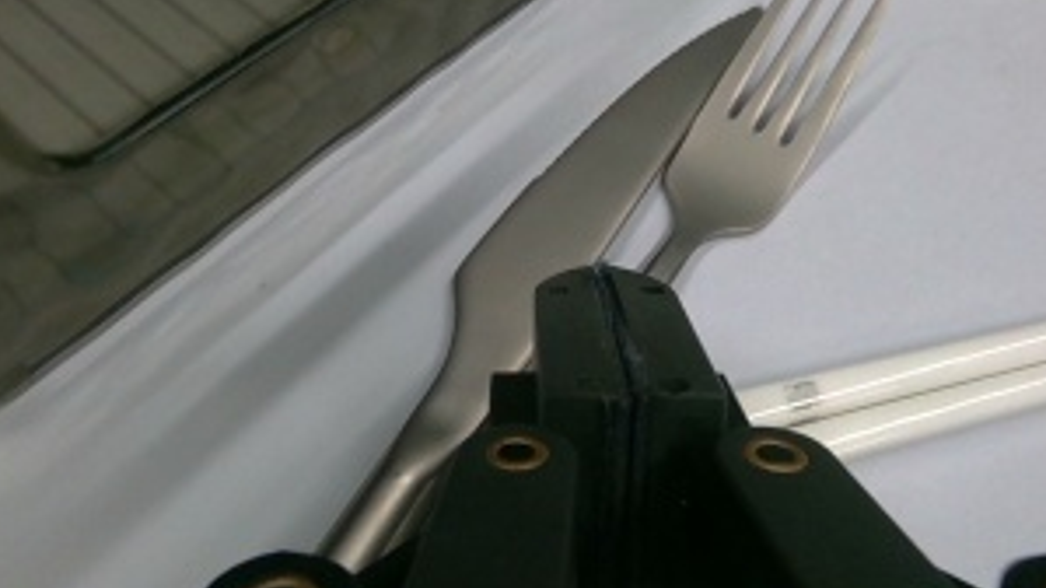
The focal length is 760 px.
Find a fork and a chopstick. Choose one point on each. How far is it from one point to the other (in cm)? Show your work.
Fork: at (736, 173), depth ≈ 15.0 cm
Chopstick: at (890, 400), depth ≈ 13.1 cm
Gap across the image ≈ 4.7 cm
Depth gap = 15.0 - 13.1 = 1.9 cm
Straight-line distance = √(gap across the image² + depth gap²) = √(4.7² + 1.9²) = 5.1 cm
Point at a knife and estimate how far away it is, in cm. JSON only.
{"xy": [554, 232], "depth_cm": 14.2}
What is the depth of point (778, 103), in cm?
16.1
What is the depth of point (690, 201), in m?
0.15
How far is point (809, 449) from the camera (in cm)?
7.3
